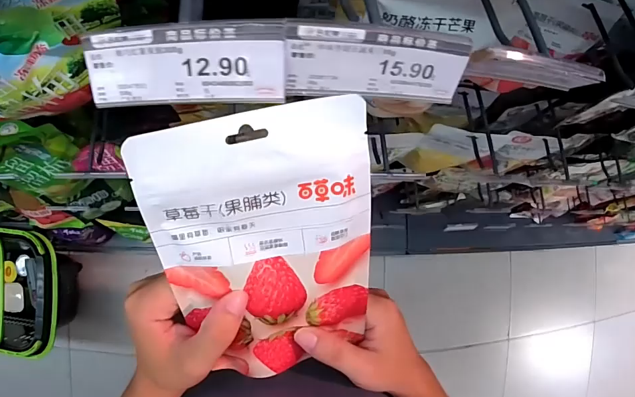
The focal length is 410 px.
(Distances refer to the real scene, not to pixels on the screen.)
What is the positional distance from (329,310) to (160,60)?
0.646 feet

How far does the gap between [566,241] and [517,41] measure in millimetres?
1363

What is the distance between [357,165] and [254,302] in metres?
0.11

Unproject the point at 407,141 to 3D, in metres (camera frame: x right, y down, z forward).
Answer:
(0.136, -0.084, 0.607)

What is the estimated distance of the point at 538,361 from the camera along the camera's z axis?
1.58 m

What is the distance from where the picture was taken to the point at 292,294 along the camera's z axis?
0.857 ft

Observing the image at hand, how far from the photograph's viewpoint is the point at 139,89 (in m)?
0.19

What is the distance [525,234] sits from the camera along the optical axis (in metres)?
1.34

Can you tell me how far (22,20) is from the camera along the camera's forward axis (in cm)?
22.9

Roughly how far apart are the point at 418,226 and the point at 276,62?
1.25 metres

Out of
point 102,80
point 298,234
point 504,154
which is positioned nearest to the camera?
point 102,80

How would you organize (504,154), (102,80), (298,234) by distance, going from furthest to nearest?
1. (504,154)
2. (298,234)
3. (102,80)

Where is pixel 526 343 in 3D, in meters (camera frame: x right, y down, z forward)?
(0.956, 0.623, 1.590)

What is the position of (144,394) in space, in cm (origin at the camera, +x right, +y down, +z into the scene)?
(-13.0, 15.5, 27.6)

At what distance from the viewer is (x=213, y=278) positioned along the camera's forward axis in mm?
251

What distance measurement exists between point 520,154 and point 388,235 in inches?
30.95

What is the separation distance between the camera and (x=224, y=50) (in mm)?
184

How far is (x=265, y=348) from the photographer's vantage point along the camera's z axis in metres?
0.28

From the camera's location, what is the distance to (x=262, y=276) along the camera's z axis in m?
0.25

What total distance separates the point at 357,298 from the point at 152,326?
0.14m

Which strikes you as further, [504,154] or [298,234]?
[504,154]
